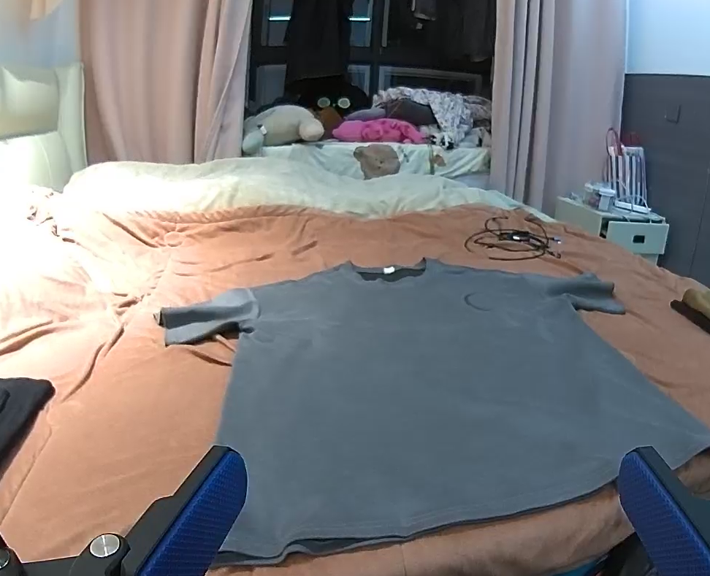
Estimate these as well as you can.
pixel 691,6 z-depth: 1279 mm
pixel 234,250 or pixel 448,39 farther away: pixel 448,39
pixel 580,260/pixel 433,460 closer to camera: pixel 433,460
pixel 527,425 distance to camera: 442 mm
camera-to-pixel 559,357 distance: 572 mm
